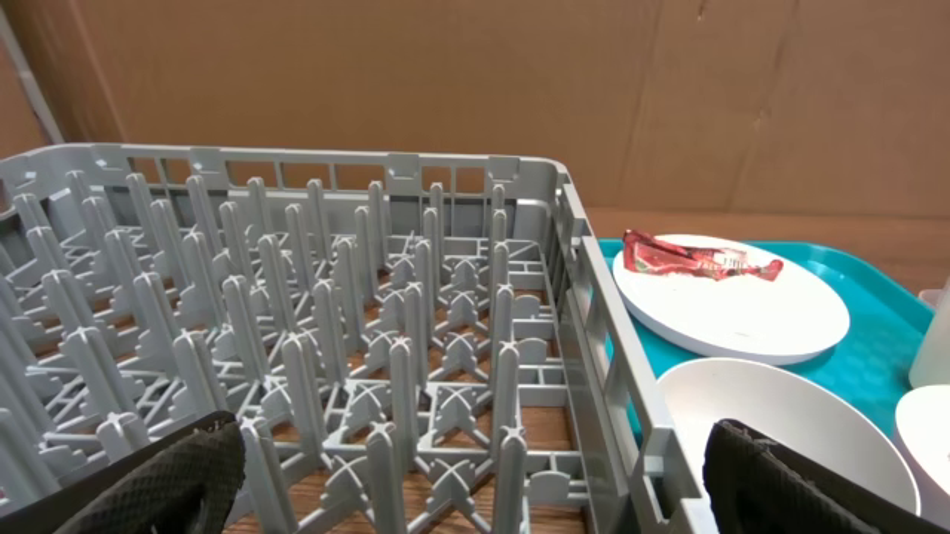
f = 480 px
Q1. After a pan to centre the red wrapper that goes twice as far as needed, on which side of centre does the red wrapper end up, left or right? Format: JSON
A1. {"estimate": "left"}

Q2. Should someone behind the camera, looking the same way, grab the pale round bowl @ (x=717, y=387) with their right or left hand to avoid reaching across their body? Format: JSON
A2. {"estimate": "right"}

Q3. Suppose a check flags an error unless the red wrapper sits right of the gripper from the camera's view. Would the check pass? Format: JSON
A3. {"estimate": "yes"}

